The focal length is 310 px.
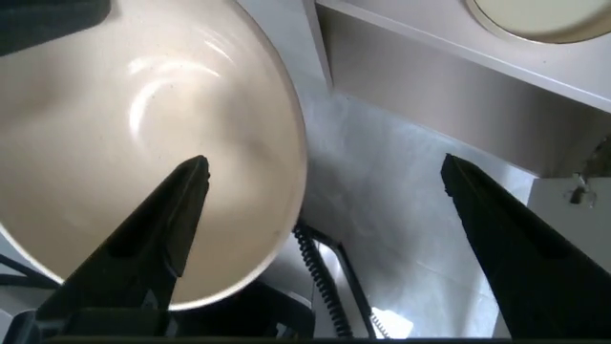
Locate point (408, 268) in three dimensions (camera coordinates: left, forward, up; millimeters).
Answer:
(-220, 665, -208)

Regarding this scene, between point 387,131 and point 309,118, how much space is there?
0.579 ft

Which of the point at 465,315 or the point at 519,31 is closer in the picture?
the point at 519,31

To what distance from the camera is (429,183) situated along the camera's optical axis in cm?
65.7

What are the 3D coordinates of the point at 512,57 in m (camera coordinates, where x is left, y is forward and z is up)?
(-0.201, 0.301, 0.110)

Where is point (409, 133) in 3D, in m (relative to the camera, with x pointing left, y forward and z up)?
(-0.223, 0.668, 0.080)

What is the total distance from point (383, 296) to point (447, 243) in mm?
178

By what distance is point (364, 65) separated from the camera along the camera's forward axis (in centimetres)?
58.4

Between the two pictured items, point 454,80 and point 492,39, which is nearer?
point 492,39

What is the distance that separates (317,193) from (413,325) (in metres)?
0.349

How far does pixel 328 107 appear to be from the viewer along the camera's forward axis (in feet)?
2.346

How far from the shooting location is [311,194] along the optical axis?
722 millimetres

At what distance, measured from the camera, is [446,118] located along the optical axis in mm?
556

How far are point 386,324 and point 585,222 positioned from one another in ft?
1.431

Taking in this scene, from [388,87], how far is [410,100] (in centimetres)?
4.7

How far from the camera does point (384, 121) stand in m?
0.677

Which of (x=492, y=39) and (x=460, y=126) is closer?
(x=492, y=39)

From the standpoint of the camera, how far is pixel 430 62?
1.829 ft

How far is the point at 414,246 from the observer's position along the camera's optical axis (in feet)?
2.172

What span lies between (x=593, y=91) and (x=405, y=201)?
1.346ft

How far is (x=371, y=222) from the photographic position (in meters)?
0.685
